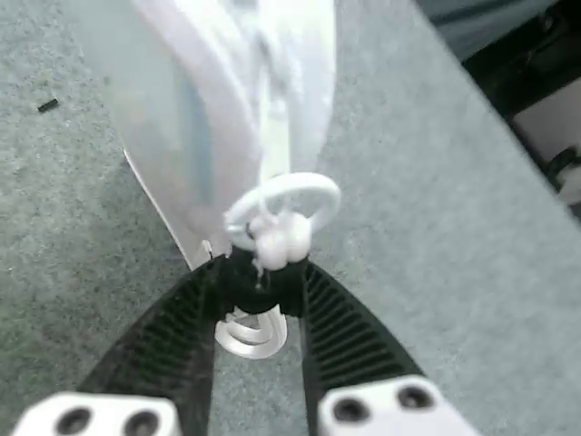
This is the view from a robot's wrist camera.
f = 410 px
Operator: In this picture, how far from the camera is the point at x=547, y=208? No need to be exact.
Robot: ~44cm
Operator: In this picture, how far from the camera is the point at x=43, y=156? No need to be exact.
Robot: ~25cm
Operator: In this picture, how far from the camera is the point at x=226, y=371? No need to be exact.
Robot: ~25cm
